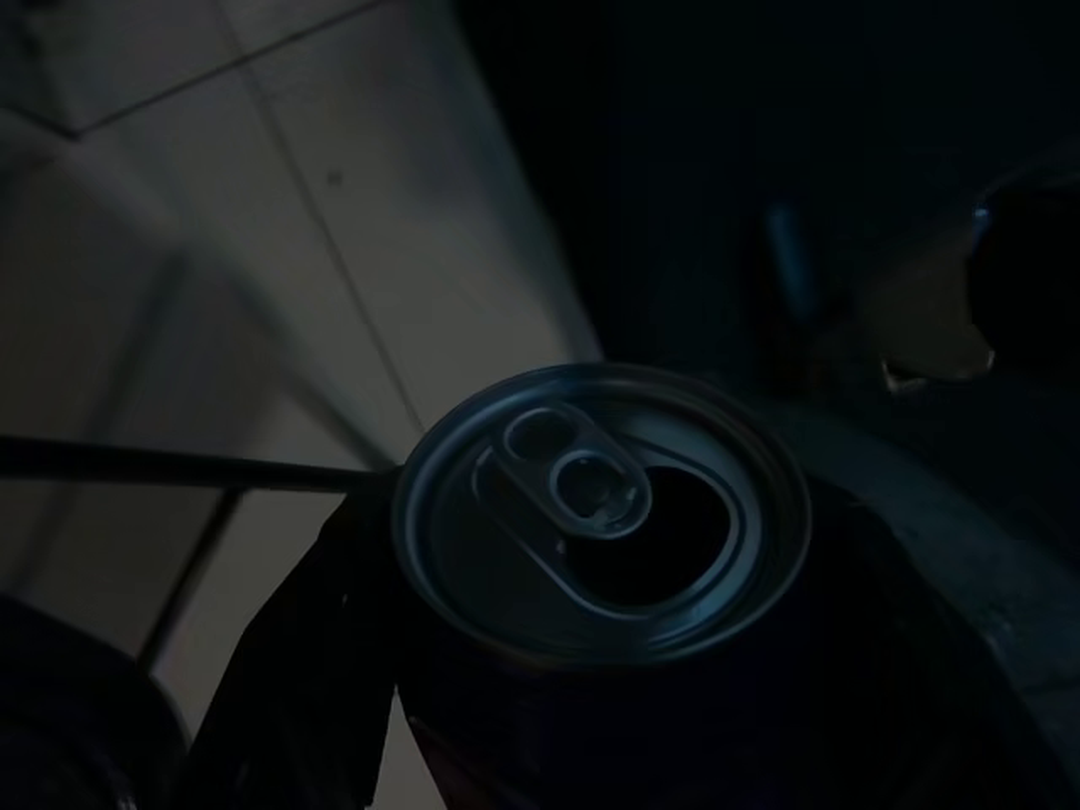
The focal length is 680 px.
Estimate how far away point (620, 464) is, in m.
0.078
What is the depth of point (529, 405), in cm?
8.4
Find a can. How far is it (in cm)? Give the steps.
Location: (598, 513)
Edge pixels: (394, 516), (810, 516)
Span in pixels = 810 - 394 = 416 px
Physical span ~ 4.6 cm
Distance from the camera = focal length * physical span / span in pixels = 680 * 4.6 / 416 = 7.5 cm
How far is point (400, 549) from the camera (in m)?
0.074
